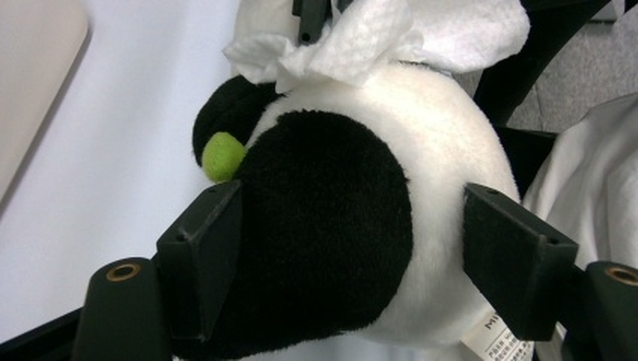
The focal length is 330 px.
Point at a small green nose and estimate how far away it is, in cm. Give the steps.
Position in the image: (223, 157)
Opposite edges: (209, 178), (232, 137)
Size in the image = sqrt((232 - 209)**2 + (178 - 137)**2) = 47 px
Physical size ~ 1.4 cm
Distance from the camera = focal length * physical size / size in the image = 330 * 1.4 / 47 = 9.8 cm
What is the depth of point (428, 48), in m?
0.131
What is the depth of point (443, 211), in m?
0.092
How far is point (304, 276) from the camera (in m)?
0.086
